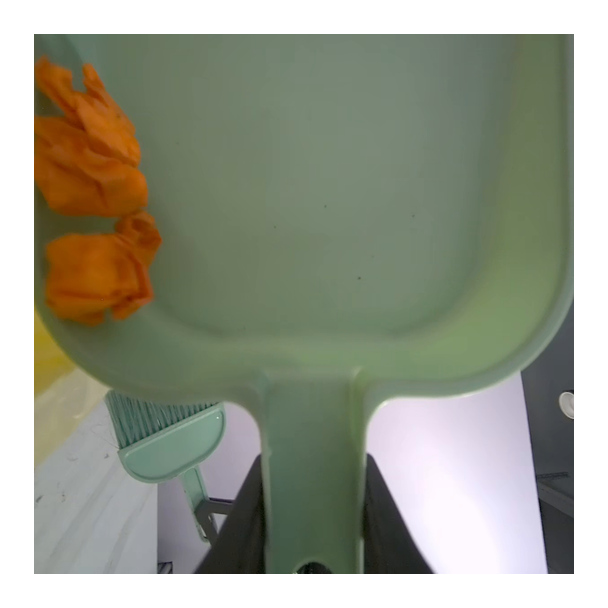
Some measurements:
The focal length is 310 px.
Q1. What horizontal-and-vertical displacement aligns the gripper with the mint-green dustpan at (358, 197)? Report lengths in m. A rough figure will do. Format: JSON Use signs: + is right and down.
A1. {"right_m": 0.02, "down_m": -0.07}

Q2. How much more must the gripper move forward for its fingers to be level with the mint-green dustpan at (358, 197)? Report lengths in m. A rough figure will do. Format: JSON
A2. {"answer_m": 0.04}

